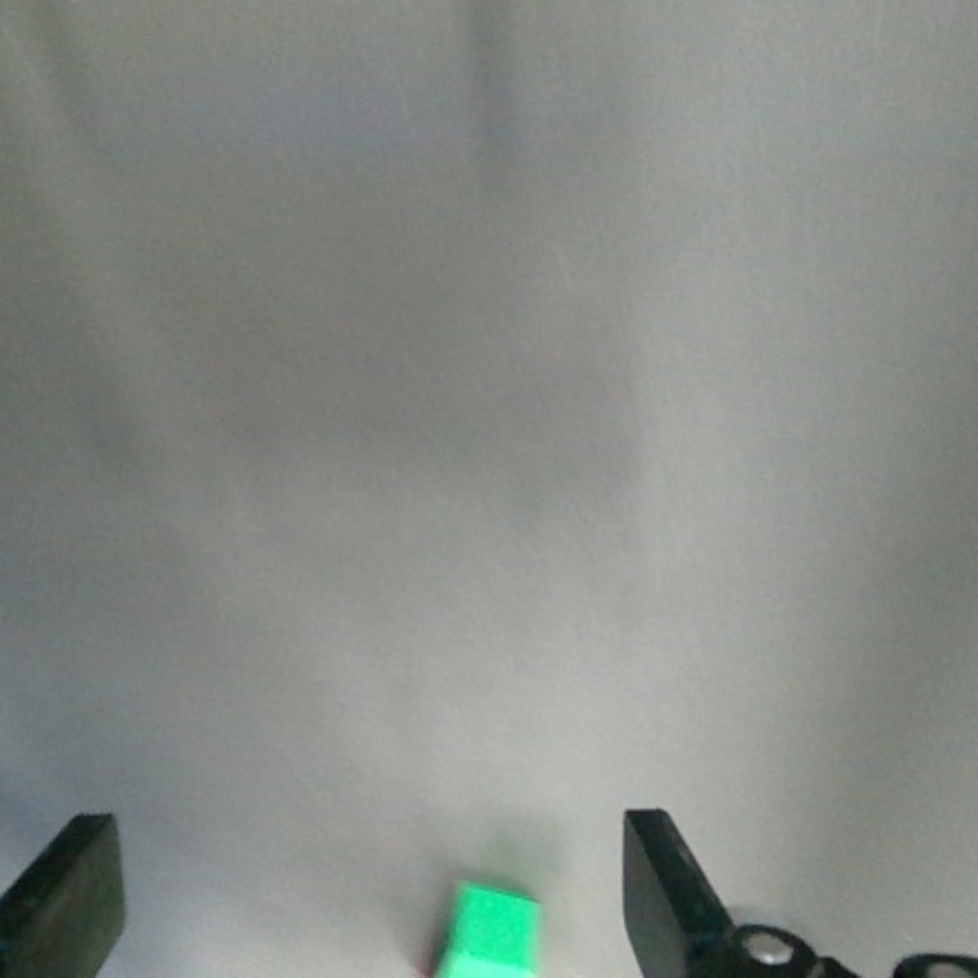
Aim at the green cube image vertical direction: down
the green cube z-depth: 36.9 cm
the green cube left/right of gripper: right
